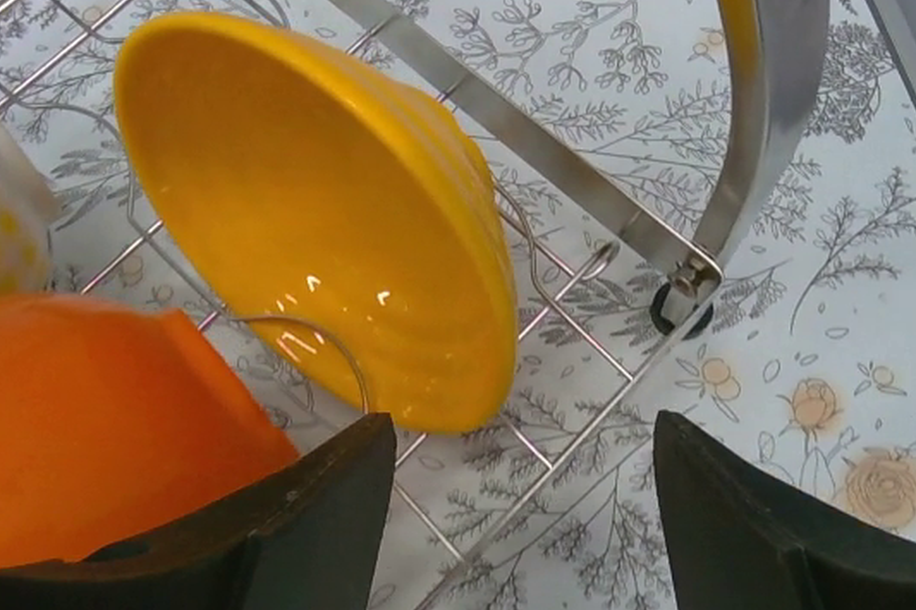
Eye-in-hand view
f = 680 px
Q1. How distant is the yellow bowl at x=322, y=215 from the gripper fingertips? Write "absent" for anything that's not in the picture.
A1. 3.5 inches.

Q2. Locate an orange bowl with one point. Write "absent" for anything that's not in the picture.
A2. x=98, y=421

